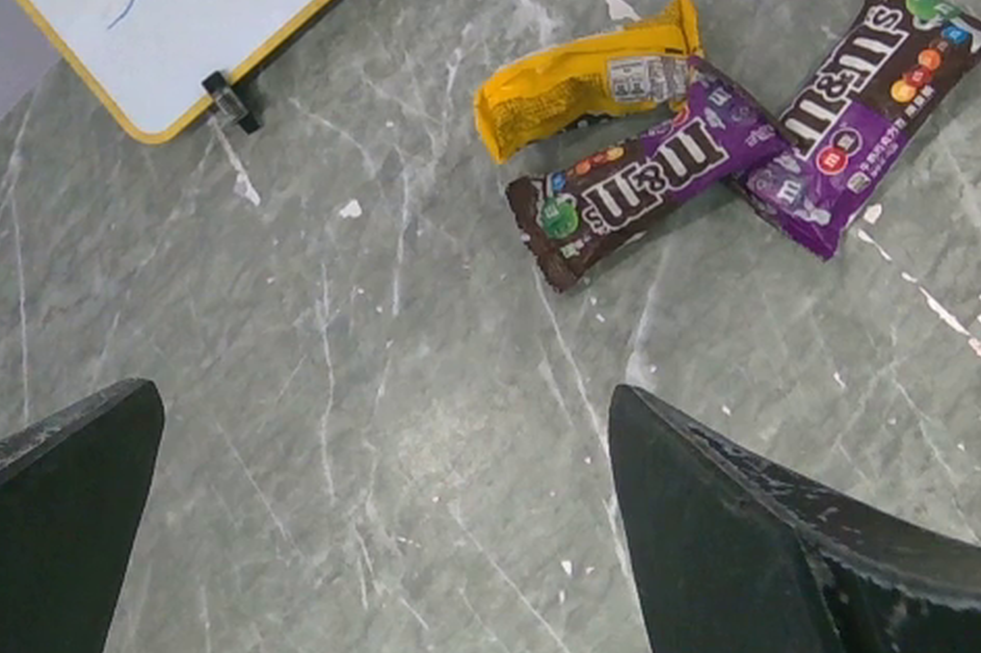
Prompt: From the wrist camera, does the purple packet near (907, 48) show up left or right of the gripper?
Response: right

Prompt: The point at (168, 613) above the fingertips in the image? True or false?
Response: false

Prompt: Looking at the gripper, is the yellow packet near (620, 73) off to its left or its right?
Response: right

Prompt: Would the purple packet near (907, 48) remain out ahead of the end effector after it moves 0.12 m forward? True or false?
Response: true

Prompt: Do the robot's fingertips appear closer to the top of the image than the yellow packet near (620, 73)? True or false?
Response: false

